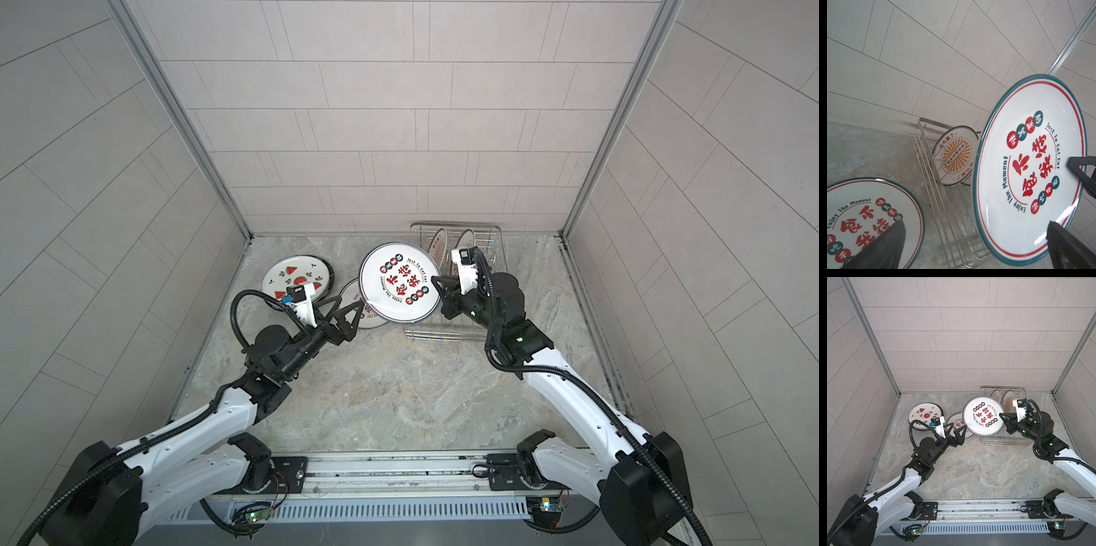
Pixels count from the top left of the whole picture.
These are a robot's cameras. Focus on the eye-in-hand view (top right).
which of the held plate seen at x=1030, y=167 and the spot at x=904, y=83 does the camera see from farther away the spot at x=904, y=83
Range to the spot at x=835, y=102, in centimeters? 45.9 centimeters
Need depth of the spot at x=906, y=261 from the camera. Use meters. 0.251 meters
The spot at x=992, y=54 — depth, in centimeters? 58.4 centimeters
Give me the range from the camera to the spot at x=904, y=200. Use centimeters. 34.6 centimeters
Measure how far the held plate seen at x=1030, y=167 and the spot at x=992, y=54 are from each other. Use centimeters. 52.0 centimeters
